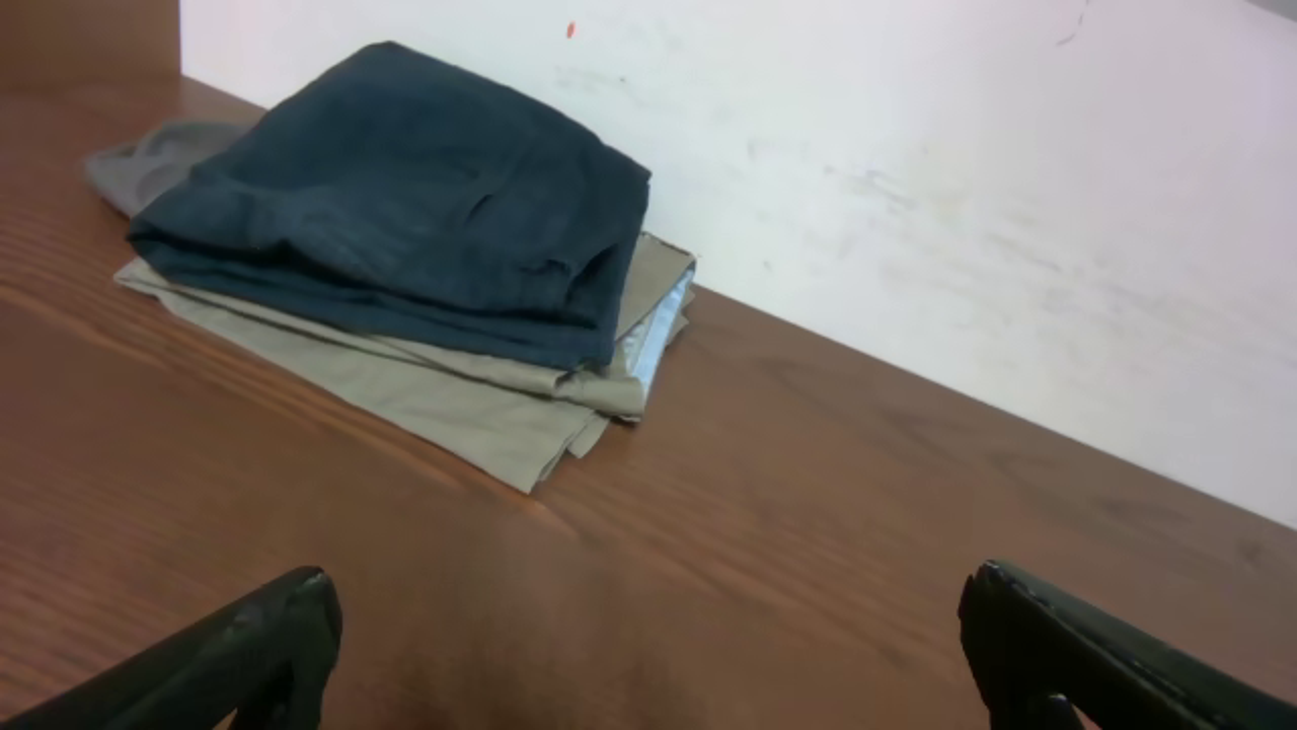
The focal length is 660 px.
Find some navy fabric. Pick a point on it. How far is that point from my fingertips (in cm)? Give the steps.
Where the fingertips would meet: at (646, 599), depth ~ 9.5 cm
Navy fabric: at (416, 211), depth ~ 41.0 cm
Forward = object depth - fingertip depth = 41.0 - 9.5 = 31.5 cm
Right of the fingertips ~ -14.7 cm
Down from the fingertips ~ -13.0 cm
Distance = sqrt(forward**2 + right**2 + down**2) = sqrt(31.5**2 + (-14.7)**2 + (-13.0)**2) = 37.1 cm
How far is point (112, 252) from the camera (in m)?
0.376
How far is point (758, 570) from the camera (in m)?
0.346
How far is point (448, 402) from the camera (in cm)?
35.8
